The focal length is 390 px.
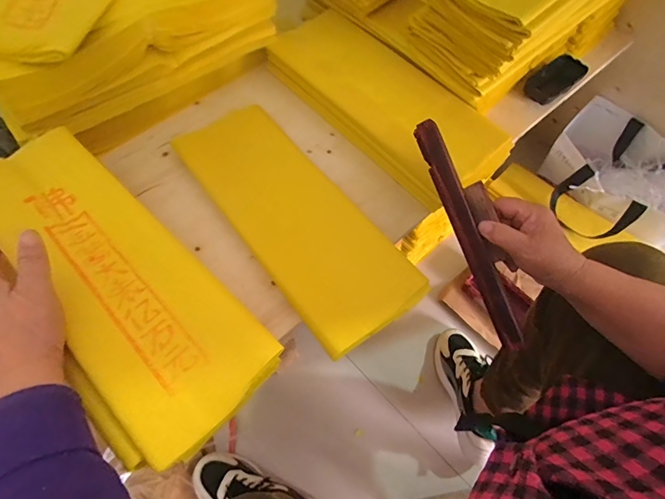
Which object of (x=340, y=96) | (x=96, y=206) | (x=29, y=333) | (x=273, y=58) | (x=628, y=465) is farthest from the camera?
(x=273, y=58)

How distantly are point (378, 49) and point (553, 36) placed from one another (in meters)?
0.292

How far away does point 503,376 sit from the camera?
1.946ft

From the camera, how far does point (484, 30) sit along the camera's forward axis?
0.444 metres

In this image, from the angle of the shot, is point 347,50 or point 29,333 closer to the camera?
point 29,333

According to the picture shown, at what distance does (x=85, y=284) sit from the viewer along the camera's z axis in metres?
0.353

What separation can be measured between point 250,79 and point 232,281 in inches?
13.61

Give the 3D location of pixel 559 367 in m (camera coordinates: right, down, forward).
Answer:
(0.295, 0.153, 0.499)

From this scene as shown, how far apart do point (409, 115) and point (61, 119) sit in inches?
17.41

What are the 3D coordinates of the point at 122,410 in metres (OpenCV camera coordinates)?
(-0.163, 0.125, 0.306)

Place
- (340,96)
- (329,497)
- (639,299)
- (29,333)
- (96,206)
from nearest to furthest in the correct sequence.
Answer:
(29,333)
(639,299)
(96,206)
(340,96)
(329,497)

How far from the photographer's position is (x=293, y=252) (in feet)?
1.489

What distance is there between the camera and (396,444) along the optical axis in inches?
29.85

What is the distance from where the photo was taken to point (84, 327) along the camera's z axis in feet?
1.089

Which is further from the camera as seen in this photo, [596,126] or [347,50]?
[596,126]

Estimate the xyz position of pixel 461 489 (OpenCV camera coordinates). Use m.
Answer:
(0.238, 0.442, 0.711)

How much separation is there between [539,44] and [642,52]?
0.867 feet

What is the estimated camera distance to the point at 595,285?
38.1 centimetres

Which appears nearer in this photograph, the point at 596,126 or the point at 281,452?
the point at 281,452

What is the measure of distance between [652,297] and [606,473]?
0.728 feet

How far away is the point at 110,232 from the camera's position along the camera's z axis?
0.387m

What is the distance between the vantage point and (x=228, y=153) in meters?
0.521

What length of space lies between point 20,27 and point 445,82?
1.636 feet
